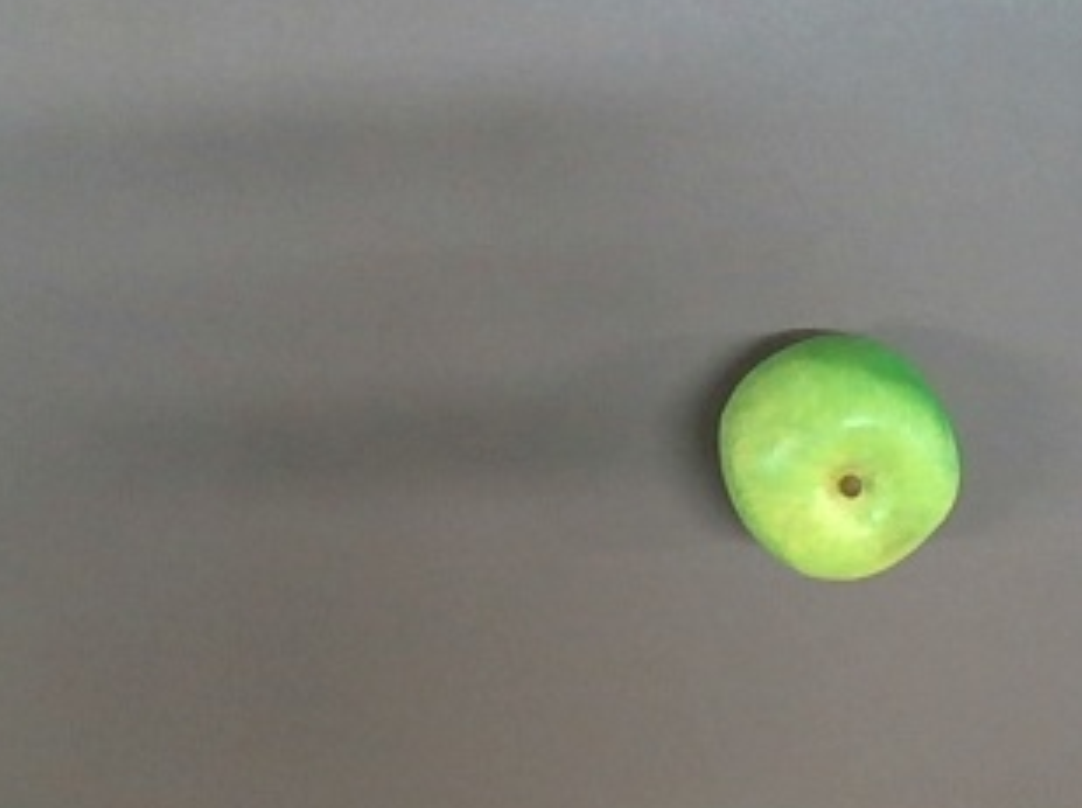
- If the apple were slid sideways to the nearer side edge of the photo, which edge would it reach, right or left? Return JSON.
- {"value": "right"}
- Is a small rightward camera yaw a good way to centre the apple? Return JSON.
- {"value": "yes"}
